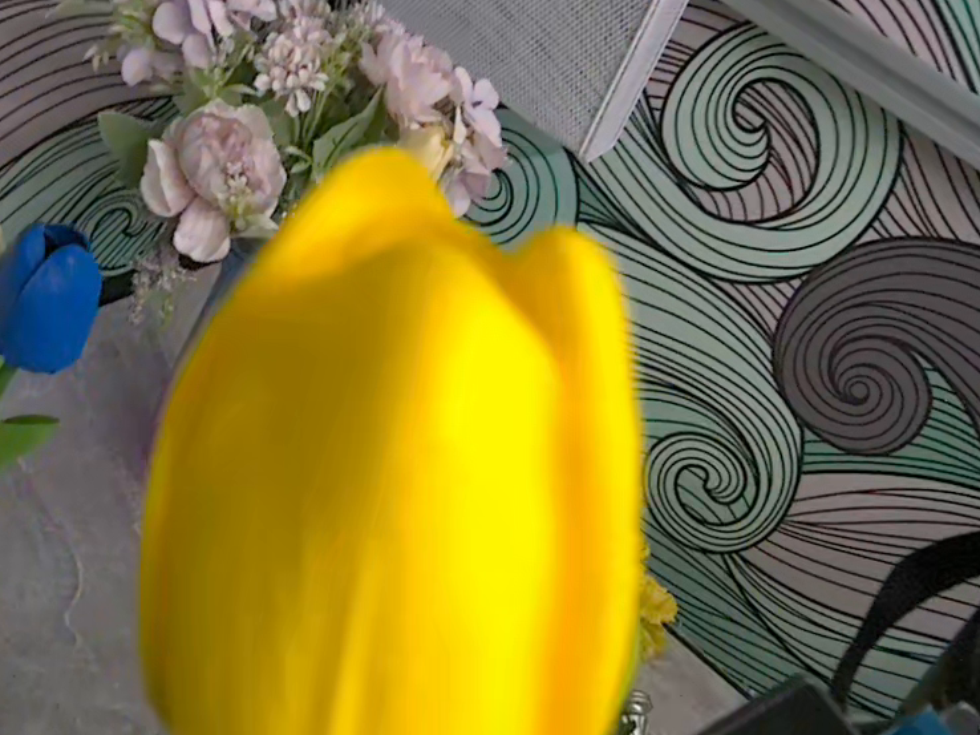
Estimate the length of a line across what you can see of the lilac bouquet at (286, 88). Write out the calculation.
Actual span ≈ 19.8 cm
Opposite edges: (101, 128), (447, 55)
Span in pixels = √((447 − 101)² + (128 − 55)²) = 354 px
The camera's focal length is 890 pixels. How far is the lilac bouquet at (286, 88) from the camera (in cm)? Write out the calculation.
Distance = focal length × actual span / span in pixels = 890 × 19.8 / 354 = 49.8 cm
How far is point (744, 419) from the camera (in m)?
0.722
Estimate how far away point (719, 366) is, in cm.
71.8
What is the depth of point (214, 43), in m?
0.476
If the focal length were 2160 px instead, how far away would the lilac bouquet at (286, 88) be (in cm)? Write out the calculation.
Distance = focal length × actual span / span in pixels = 2160 × 19.8 / 354 = 120.8 cm
